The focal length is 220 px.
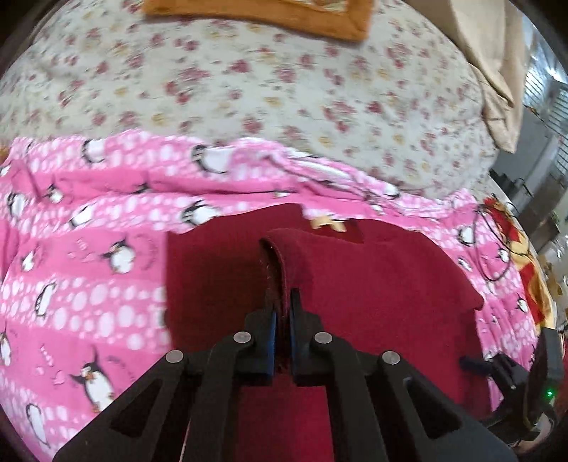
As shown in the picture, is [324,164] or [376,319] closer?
[376,319]

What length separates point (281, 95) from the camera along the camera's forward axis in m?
0.293

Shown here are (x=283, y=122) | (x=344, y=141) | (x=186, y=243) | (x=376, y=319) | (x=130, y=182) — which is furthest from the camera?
(x=344, y=141)

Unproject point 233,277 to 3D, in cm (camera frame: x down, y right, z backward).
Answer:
(3.6, -4.6, -19.6)

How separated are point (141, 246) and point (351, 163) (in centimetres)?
32.8

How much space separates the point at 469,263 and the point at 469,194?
9.23 inches

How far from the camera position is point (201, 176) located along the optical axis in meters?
0.263

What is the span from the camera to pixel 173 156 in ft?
0.804

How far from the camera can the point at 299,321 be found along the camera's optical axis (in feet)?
0.299

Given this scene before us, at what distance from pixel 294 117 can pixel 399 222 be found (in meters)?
0.267

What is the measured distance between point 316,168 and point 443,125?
0.428 m

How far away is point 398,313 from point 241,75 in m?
0.375

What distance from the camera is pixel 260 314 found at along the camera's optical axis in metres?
0.096

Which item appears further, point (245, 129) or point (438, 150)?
point (438, 150)

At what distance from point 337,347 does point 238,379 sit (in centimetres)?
3.8

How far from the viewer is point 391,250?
22.8 cm

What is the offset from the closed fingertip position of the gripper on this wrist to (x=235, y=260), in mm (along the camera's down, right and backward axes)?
(-13, -47, -78)

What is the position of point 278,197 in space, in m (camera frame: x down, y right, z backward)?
(-0.059, -0.008, -0.310)

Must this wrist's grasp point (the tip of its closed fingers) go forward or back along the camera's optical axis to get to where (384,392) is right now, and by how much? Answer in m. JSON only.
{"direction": "back", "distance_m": 0.077}

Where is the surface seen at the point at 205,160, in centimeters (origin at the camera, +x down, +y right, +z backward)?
(-10.0, -10.0, -25.5)

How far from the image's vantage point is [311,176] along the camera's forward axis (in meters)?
0.311

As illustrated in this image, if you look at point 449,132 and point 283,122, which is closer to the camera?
point 283,122

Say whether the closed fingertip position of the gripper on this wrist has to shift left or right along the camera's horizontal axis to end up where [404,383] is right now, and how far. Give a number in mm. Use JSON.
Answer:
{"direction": "right", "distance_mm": 40}

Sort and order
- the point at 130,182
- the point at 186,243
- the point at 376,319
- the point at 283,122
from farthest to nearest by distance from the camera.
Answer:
the point at 283,122 → the point at 130,182 → the point at 186,243 → the point at 376,319

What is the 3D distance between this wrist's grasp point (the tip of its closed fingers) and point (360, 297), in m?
0.083

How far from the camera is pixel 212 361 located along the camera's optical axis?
6.3 cm

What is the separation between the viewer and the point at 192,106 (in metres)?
0.257
